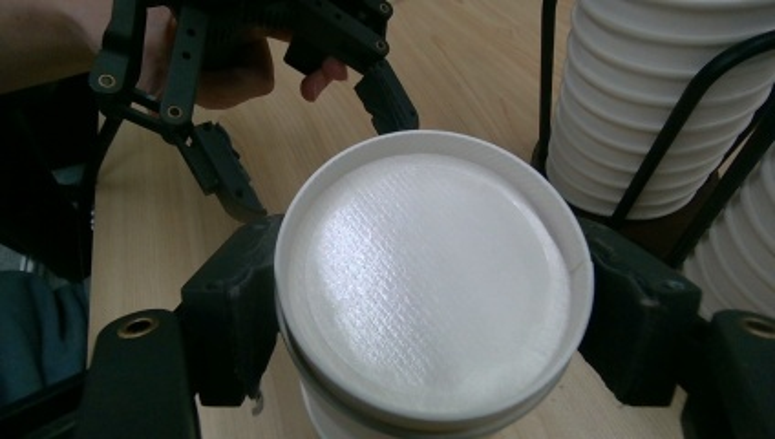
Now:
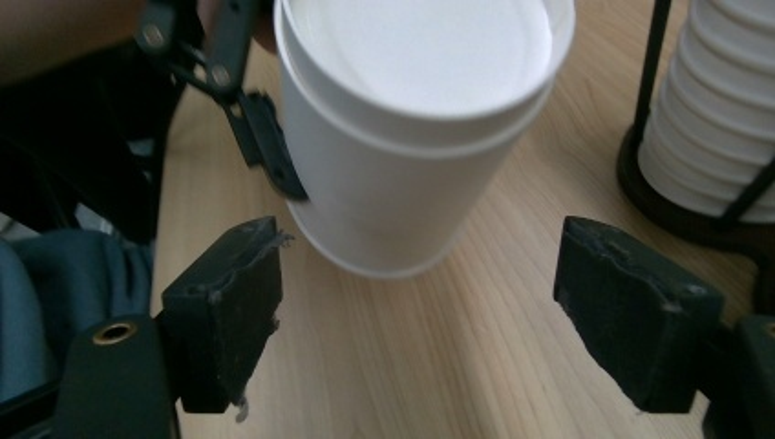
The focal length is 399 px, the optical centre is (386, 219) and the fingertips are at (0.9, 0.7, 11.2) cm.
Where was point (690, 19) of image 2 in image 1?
[573, 28]
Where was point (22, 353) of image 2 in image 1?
out of view
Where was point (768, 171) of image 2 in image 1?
[649, 158]
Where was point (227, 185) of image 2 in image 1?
[165, 215]
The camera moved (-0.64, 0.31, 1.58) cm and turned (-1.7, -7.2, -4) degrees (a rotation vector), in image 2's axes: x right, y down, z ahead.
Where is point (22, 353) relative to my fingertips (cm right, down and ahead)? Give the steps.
Same point in image 1: out of view, so can't triangulate
Depth by eye ≈ 20.0 cm
Right of the camera ≈ -18.4 cm
Down from the camera ≈ 6.8 cm
Offset = (right, down, depth) - fingertips = (-18.4, 6.8, 20.0) - (0.9, 0.7, 11.2) = (-19.3, 6.1, 8.8) cm
Between the fingers? no
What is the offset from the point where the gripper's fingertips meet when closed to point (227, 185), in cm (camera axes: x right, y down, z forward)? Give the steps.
Same point in image 1: (165, 215)
Lens distortion: small
With the camera's turn undone = (165, 215) rotated by (1.7, 7.2, 4) degrees = (227, 191)
Parallax in y = 191 - 185 = 6 px, too small to triangulate
Depth by eye ≈ 32.4 cm
Right of the camera = (x - centre x) · depth / focal length = (227 - 386) · 32.4 / 399 = -12.9 cm
Down from the camera = (y - centre y) · depth / focal length = (185 - 219) · 32.4 / 399 = -2.8 cm
Offset = (right, down, depth) - fingertips = (-12.9, -2.8, 32.4) - (0.9, 0.7, 11.2) = (-13.8, -3.5, 21.2) cm
Between the fingers? no
